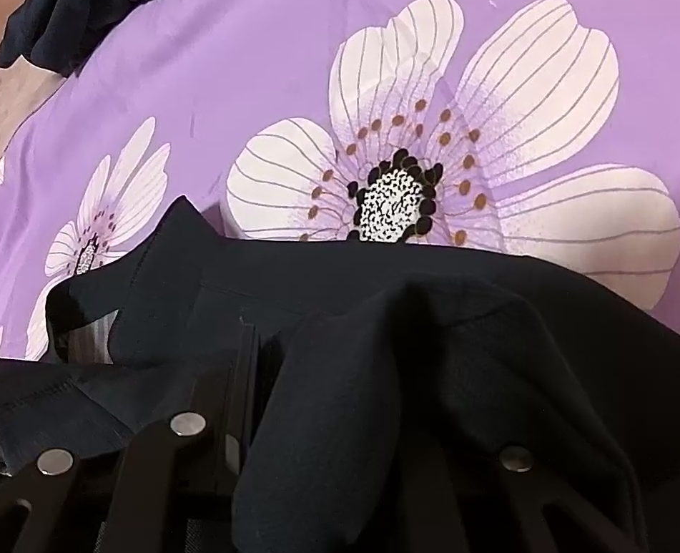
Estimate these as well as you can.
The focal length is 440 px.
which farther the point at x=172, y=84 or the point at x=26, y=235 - the point at x=26, y=235
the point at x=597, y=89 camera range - 137 mm
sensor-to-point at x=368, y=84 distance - 213 mm
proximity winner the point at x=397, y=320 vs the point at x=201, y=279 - the point at x=397, y=320
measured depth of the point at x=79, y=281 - 264 mm
